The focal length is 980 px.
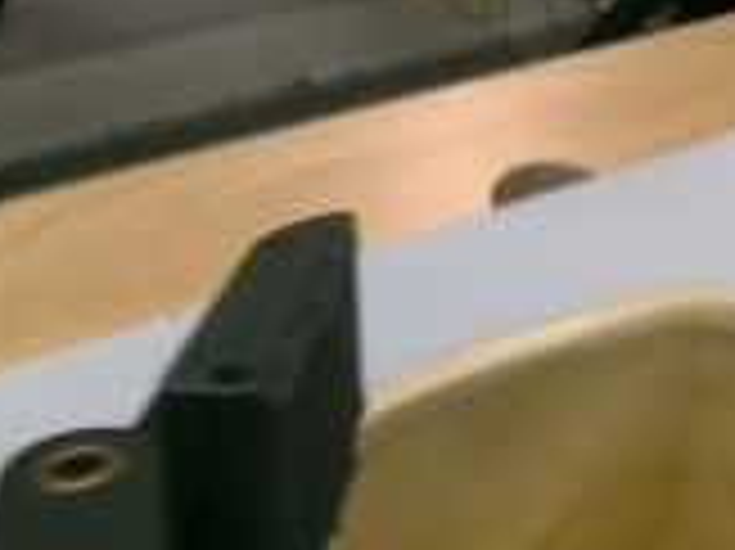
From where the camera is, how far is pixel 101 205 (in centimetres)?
35.7

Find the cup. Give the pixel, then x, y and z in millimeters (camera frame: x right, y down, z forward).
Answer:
[665, 453], at (50, 30, 162)

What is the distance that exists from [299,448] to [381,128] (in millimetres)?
325

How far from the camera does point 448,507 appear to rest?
15.0 cm

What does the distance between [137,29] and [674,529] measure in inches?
60.93

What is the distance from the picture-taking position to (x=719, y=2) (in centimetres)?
135.3

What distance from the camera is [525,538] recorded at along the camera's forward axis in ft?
0.55

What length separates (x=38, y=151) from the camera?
137.4 centimetres

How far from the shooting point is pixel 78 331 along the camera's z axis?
0.31m

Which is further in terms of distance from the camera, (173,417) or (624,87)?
(624,87)

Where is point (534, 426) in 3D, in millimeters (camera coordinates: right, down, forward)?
(25, 23, 146)

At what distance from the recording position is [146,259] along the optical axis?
33.6 centimetres

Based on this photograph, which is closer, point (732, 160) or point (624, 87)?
point (732, 160)

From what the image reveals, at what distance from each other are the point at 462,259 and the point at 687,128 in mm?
148

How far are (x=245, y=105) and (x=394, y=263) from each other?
3.893ft

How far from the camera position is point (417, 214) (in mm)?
356

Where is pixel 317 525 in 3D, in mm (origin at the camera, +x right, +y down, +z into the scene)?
(-4, 20, 82)
